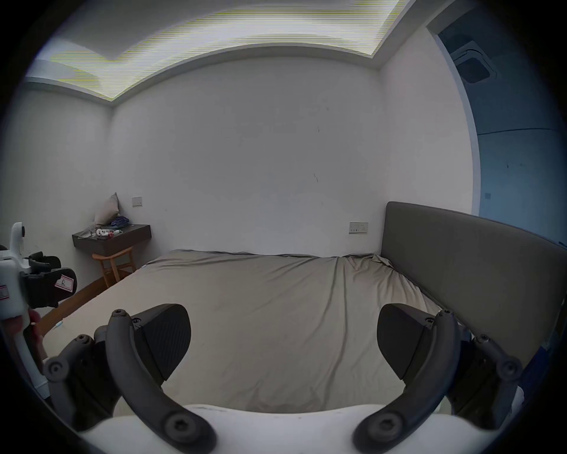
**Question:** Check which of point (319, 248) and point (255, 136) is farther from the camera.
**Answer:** Point (319, 248) is further away.

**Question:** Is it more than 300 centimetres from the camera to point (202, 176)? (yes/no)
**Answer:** No.

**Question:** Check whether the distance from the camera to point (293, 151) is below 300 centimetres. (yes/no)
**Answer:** Yes.

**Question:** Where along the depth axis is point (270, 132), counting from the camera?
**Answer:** It's roughly 119 centimetres from the lens.

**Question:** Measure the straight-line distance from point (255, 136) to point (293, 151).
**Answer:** About 33 centimetres apart.

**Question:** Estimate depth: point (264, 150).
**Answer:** 122 centimetres from the camera.

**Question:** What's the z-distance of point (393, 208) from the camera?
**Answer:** Somewhere near 116 centimetres.

